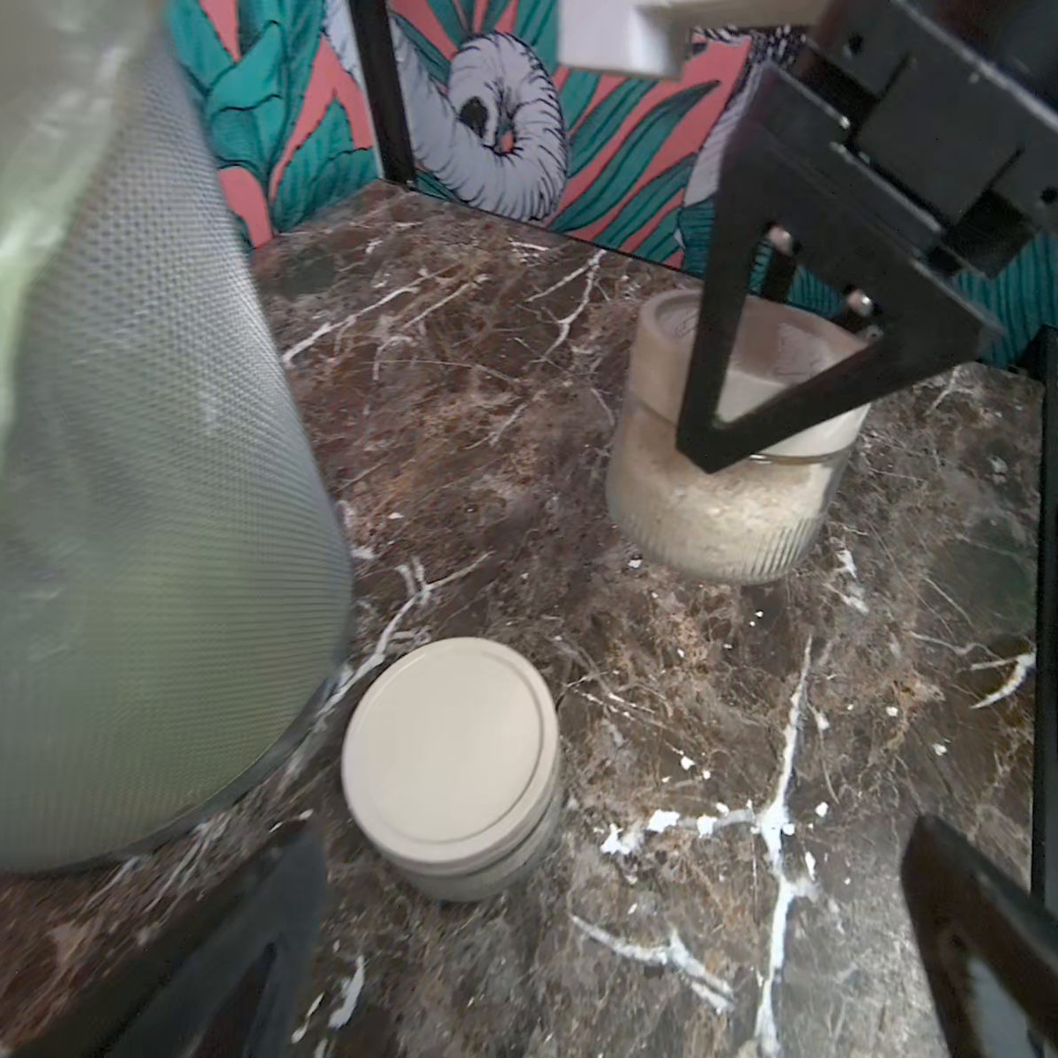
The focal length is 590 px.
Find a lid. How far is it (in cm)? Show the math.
Pixel: (449, 755)
Opposite edges: (342, 756), (555, 756)
Size in pixels = 555 - 342 = 213 px
Real size ~ 7.8 cm
Distance from the camera = focal length * real size / size in pixels = 590 * 7.8 / 213 = 21.6 cm
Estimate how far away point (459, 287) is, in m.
0.550
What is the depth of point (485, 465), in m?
0.413
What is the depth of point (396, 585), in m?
0.352
